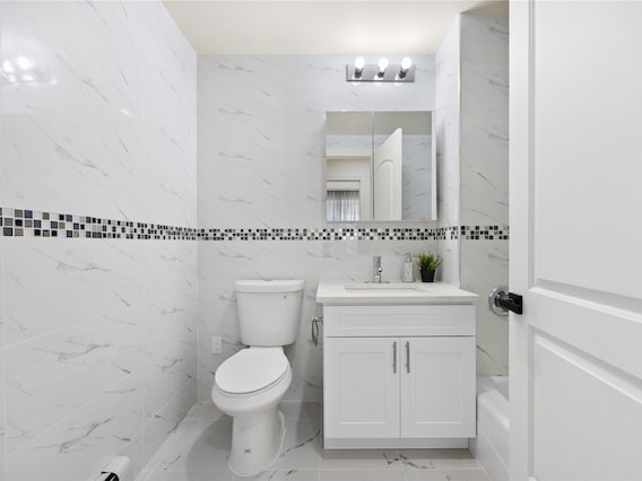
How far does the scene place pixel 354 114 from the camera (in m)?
2.33

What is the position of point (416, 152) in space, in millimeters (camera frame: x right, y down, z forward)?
(643, -587, 2294)

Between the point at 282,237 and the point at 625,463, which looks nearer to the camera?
the point at 625,463

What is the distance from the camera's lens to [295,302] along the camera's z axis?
2196mm

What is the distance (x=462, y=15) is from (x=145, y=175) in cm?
198

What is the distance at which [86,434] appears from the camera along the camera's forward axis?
1251 mm

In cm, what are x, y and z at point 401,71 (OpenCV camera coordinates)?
(54, -113, 230)

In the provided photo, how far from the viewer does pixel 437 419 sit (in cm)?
175

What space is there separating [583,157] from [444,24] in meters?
1.80

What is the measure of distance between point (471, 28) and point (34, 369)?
2585mm

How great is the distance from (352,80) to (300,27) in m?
0.49

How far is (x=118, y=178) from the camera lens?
1469 mm

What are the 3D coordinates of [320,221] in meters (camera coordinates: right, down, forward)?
(0.00, -0.13, 2.39)

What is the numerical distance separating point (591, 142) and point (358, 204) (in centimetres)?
170

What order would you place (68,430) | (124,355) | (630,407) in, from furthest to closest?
(124,355), (68,430), (630,407)

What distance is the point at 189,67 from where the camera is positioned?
225 centimetres

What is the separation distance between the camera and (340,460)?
5.79 feet

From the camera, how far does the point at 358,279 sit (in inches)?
93.9

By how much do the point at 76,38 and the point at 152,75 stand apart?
1.80 ft

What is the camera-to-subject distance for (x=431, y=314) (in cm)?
176

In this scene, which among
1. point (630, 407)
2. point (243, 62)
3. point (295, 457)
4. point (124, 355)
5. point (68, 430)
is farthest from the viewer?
point (243, 62)

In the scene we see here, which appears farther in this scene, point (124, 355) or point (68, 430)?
point (124, 355)

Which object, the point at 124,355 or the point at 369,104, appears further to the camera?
the point at 369,104
